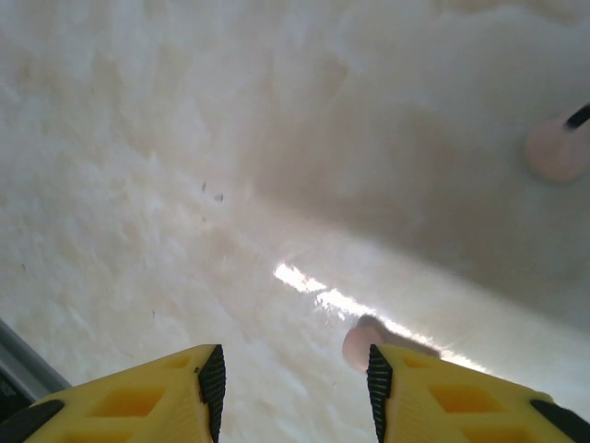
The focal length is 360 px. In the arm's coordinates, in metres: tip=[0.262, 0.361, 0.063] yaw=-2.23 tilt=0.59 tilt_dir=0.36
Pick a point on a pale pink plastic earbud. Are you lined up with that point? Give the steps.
Pale pink plastic earbud: at (558, 145)
Going straight down, the gripper lands at: (363, 300)
Error right in the image ≈ 0.056 m
Error up in the image ≈ 0.056 m
Image right, in the arm's axes = (cos(yaw), sin(yaw)) = (cos(-2.23), sin(-2.23)) = (-0.612, -0.790)
Image up, in the arm's axes = (-sin(yaw), cos(yaw)) = (0.790, -0.612)
Move = error right · image right + error up · image up = 0.056 · (-0.612, -0.790) + 0.056 · (0.790, -0.612) = (0.010, -0.079) m
Goal = tip + move = (0.262, 0.361) + (0.010, -0.079) = (0.272, 0.282) m
Distance to move = √(0.010² + (-0.079)²) = 0.080 m
Lined up (within 0.02 m)? 0.080 ≥ 0.02, so no
